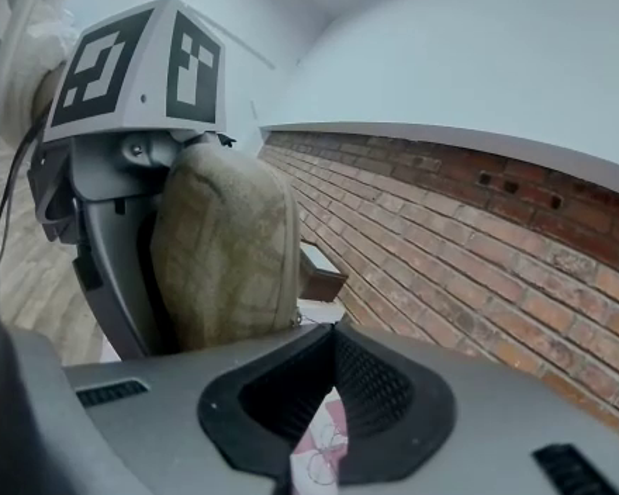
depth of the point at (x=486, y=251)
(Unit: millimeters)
Approx. 405 millimeters.

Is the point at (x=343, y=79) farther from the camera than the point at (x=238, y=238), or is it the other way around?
The point at (x=343, y=79).

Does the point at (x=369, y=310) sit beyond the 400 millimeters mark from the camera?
Yes.

